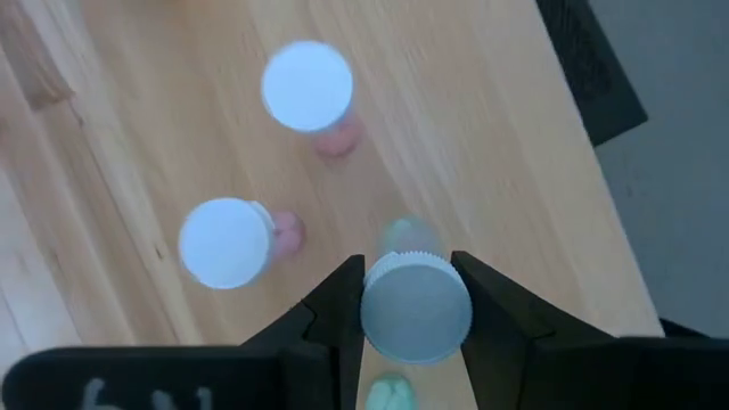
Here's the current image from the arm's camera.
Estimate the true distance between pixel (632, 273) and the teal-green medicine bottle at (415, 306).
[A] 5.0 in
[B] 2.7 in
A
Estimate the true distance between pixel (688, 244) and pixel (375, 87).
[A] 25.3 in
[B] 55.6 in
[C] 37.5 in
B
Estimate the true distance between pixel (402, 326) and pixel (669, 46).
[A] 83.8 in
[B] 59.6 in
B
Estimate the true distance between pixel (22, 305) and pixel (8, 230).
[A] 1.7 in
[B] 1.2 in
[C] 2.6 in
C
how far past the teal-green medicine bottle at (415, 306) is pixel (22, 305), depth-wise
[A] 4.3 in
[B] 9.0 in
B
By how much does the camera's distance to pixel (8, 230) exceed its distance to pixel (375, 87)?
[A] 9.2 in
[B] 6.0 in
B
